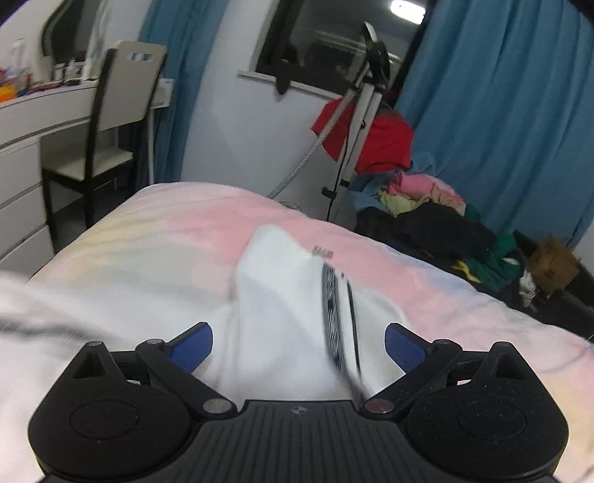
How much farther off is point (475, 204) than point (166, 205)?
(A) 107.3cm
(B) 222.8cm
(A) 107.3cm
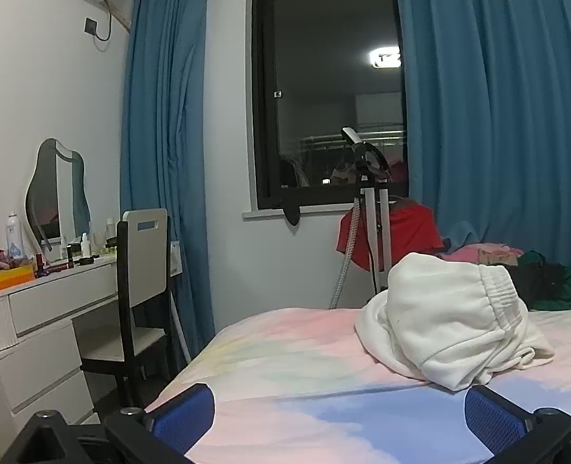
How much farther off is point (367, 69) than point (495, 338)?
(A) 729.2cm
(B) 168.1cm
(C) 1518.9cm
(D) 350.1cm
(B) 168.1cm
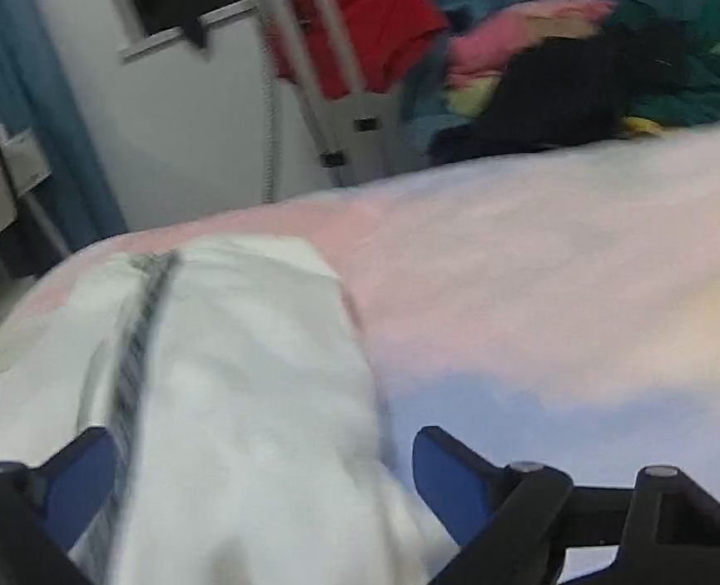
How much farther off is point (503, 98) than point (394, 187)?
(A) 27.3cm
(B) 159.8cm
(C) 88.7cm
(D) 49.2cm
(D) 49.2cm
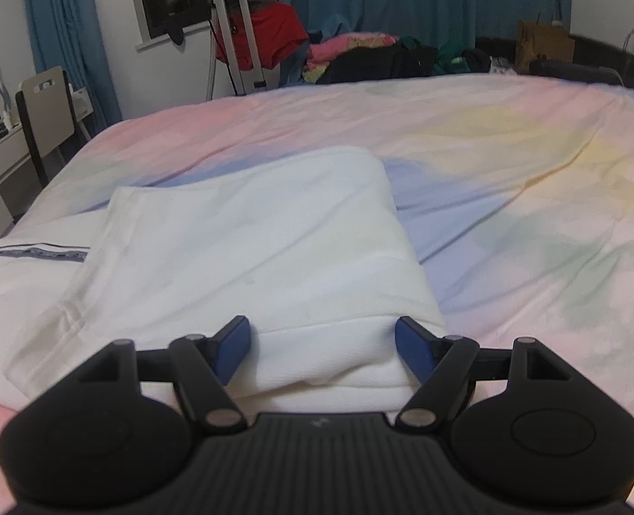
How much farther off is point (307, 108) than point (442, 164)?
(A) 9.9cm
(B) 18.6cm
(B) 18.6cm
